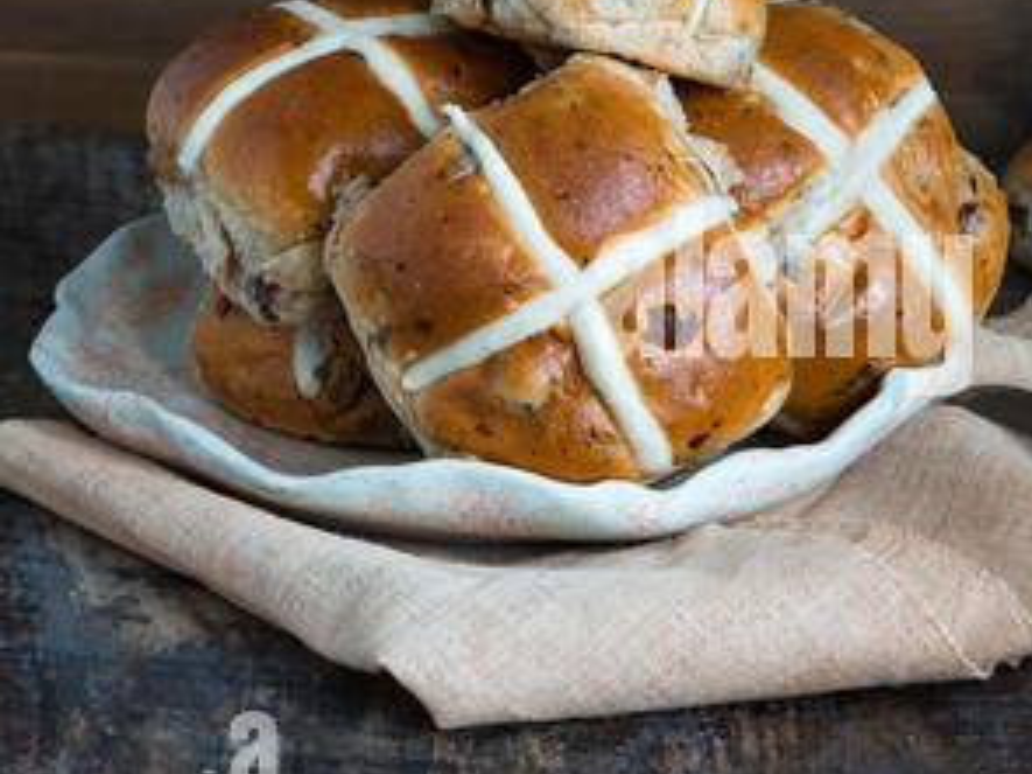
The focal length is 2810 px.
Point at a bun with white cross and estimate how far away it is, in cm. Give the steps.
Pixel: (564, 285)
Opposite edges: (369, 194), (788, 387)
Span in the image = √((788 - 369)² + (387 - 194)²) = 461 px
True span ≈ 8.6 cm
Distance from the camera = focal length × true span / span in the image = 2810 × 8.6 / 461 = 52.4 cm
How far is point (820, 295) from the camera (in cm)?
56.2
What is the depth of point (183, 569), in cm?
52.6
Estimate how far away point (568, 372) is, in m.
0.523
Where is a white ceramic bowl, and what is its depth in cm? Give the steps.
Pixel: (376, 488)
Opposite edges: (33, 362), (837, 474)
Span in the image = √((837 - 33)² + (474 - 362)²) = 812 px
True span ≈ 15.9 cm
Distance from the camera = focal length × true span / span in the image = 2810 × 15.9 / 812 = 55.0 cm
